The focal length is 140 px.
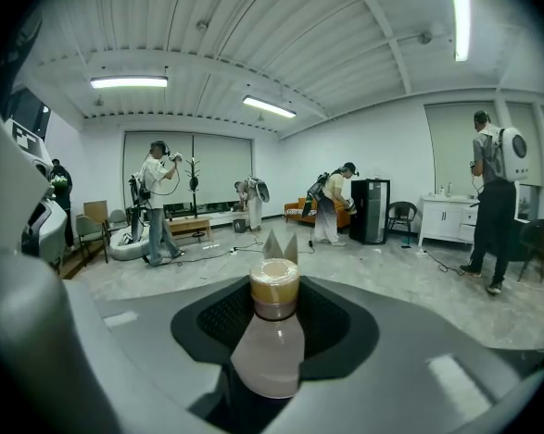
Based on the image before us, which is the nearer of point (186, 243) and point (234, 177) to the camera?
point (186, 243)

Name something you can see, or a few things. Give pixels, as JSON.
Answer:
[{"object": "bottle", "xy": [269, 341]}, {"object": "tan cap", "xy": [273, 284]}]

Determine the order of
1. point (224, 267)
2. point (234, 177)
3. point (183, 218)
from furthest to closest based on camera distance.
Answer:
point (234, 177) → point (183, 218) → point (224, 267)

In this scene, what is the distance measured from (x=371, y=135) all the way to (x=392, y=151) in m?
0.56

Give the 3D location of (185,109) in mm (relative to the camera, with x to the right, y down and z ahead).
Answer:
(-1950, -2347, 2364)

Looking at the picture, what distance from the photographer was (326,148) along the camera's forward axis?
311.8cm

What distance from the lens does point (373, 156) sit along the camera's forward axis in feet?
7.51

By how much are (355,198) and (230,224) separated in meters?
3.12

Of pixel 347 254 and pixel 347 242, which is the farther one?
pixel 347 242

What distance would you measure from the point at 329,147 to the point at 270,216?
2.69m

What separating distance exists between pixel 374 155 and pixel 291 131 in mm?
2490

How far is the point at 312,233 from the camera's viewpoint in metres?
2.72

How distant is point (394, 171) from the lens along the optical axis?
80.11 inches

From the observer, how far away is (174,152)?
2.89 m

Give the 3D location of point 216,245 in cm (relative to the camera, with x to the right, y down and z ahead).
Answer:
(-98.2, 51.1, 238.9)

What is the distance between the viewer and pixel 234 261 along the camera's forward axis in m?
1.81

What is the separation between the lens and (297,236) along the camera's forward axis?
8.600 feet

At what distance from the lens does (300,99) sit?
2218mm
